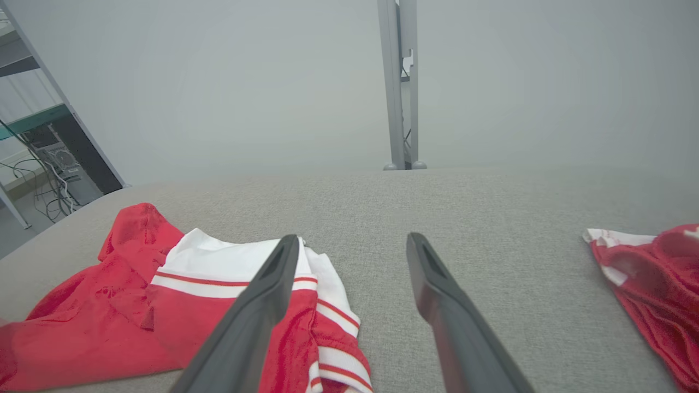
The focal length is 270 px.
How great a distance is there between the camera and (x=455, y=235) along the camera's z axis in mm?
282

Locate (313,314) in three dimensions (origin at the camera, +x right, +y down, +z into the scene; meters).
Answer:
(-0.024, 0.066, 0.186)

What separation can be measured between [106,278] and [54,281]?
0.335 ft

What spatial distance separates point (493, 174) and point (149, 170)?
1.061 meters

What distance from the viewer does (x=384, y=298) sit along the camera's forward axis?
0.761 feet

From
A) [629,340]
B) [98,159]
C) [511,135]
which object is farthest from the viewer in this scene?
[98,159]

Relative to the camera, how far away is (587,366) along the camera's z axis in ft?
0.552

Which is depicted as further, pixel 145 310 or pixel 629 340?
pixel 145 310

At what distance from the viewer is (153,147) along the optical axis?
86.8 centimetres

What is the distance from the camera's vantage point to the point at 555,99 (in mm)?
562

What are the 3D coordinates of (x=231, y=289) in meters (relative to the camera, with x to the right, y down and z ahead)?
(-0.090, 0.055, 0.207)

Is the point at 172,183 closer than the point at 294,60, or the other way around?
the point at 172,183

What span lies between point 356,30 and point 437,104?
24.0 cm

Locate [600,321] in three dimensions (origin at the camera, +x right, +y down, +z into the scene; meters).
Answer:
(0.183, 0.075, 0.188)

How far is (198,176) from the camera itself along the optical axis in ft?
2.973

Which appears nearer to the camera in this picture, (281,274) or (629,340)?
(281,274)

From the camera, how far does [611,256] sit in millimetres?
201

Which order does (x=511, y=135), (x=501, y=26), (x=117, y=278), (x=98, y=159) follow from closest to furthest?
(x=117, y=278), (x=501, y=26), (x=511, y=135), (x=98, y=159)

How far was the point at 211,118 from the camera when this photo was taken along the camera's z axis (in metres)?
0.763

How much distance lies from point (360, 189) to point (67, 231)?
1.696 feet

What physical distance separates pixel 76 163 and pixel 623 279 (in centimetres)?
210.1

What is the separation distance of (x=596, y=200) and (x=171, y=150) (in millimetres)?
1041

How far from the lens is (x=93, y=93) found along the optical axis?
78.1 centimetres
